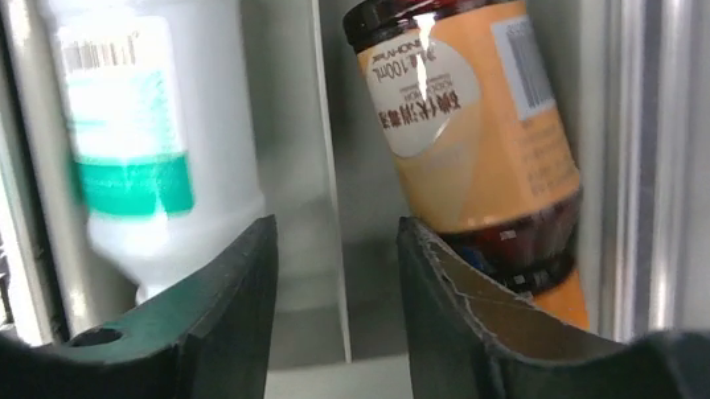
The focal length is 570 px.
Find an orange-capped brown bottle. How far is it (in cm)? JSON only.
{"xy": [442, 31], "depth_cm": 13.2}
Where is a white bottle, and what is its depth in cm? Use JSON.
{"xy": [146, 27], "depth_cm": 12.3}
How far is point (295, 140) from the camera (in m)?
0.18
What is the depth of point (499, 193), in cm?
13.3
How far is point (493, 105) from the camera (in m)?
0.13
